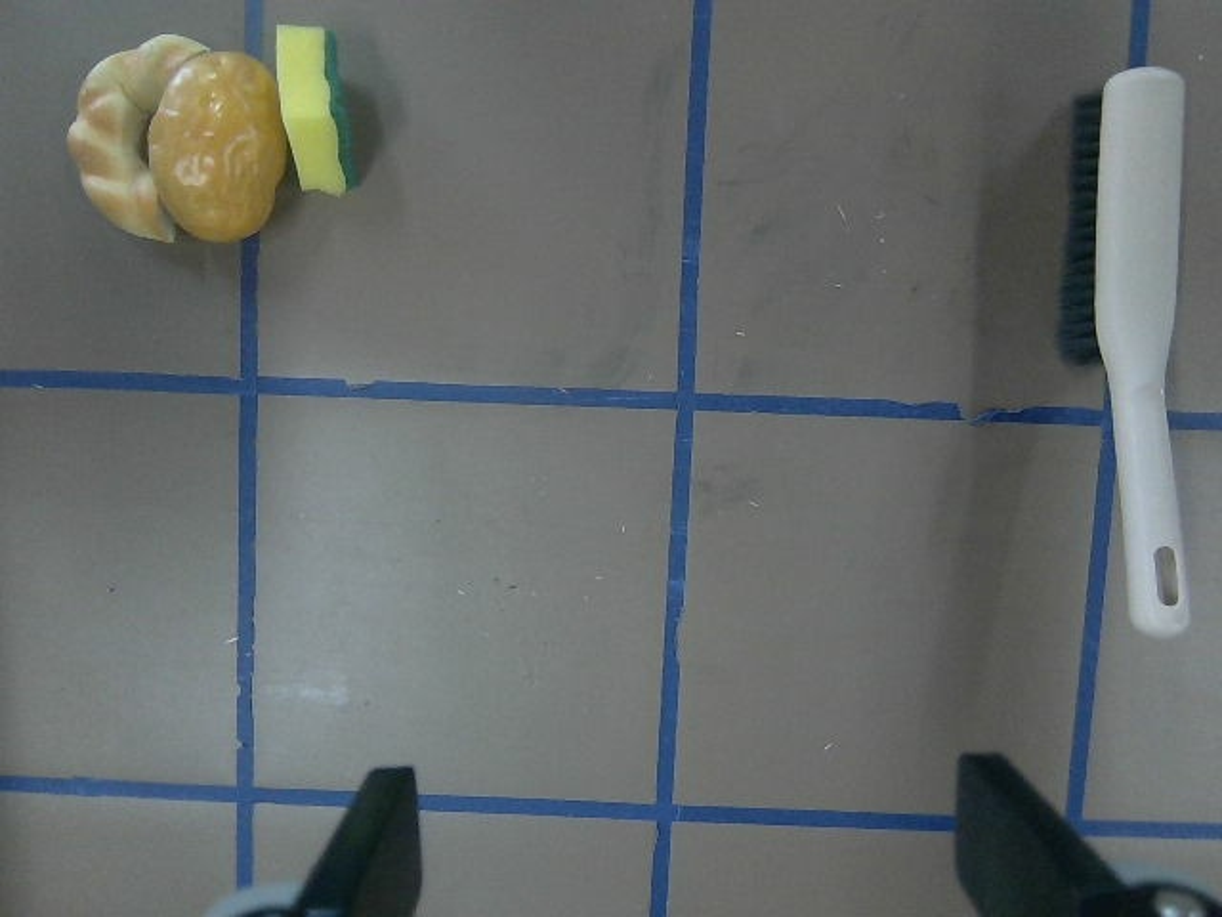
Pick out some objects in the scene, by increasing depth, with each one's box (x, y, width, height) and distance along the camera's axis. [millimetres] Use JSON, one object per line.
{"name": "white brush", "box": [1094, 67, 96, 569], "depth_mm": 426}
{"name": "yellow green sponge", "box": [277, 25, 80, 170], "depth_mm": 432}
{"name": "brown bread roll", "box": [147, 52, 139, 191], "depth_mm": 438}

